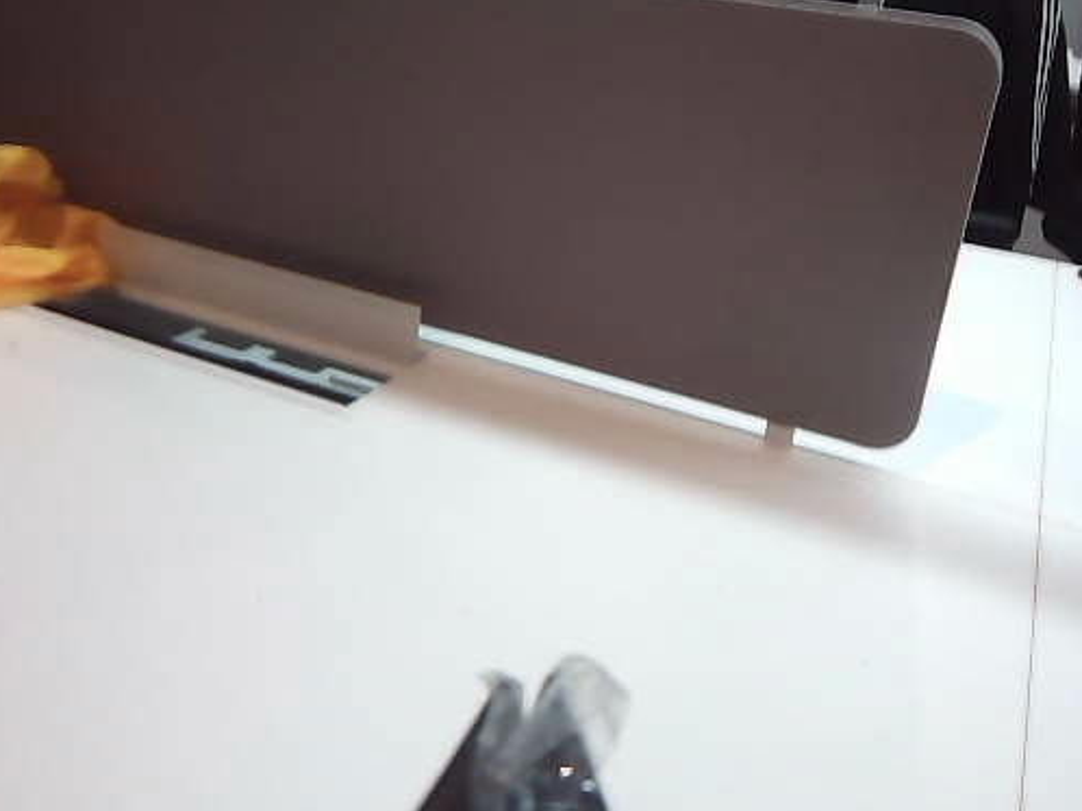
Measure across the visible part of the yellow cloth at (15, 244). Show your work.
Physical size ≈ 14.3 cm
Endpoints: (15, 146), (15, 303)
Apparent size = 303 − 146 = 157 px
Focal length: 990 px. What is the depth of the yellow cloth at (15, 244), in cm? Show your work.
Depth = focal length × physical size / apparent size = 990 × 14.3 / 157 = 90.2 cm
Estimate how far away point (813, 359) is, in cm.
75.8
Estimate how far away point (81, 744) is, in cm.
46.3
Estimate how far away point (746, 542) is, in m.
0.671
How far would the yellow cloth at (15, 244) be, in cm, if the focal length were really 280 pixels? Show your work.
Depth = focal length × physical size / apparent size = 280 × 14.3 / 157 = 25.5 cm
